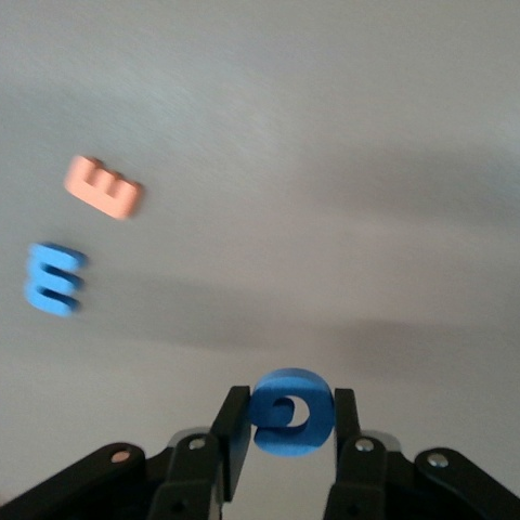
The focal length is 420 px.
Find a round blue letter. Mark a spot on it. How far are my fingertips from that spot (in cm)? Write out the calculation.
Where the fingertips would meet: at (291, 423), depth ≈ 16.4 cm
Round blue letter: at (290, 412), depth ≈ 15.0 cm
Ahead = object depth - fingertip depth = 15.0 - 16.4 = -1.4 cm
Right of the fingertips ≈ 0.1 cm
Down from the fingertips ≈ -0.9 cm
Distance = √(ahead² + right² + down²) = √((-1.4)² + 0.1² + (-0.9)²) = 1.7 cm
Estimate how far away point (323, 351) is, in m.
0.23
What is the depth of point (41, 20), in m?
0.20
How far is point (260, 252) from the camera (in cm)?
22.0
